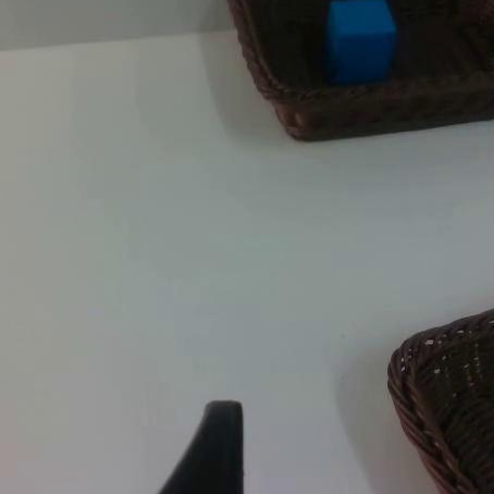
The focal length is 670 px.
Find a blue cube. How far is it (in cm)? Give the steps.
Pixel: (360, 33)
Endpoints: (325, 41), (395, 41)
Size in the image = 395 - 325 = 70 px
True size: about 5.9 cm
Depth = focal length * true size / size in the image = 670 * 5.9 / 70 = 56.5 cm
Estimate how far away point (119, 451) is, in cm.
42.7
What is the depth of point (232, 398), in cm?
44.9
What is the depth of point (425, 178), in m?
0.568
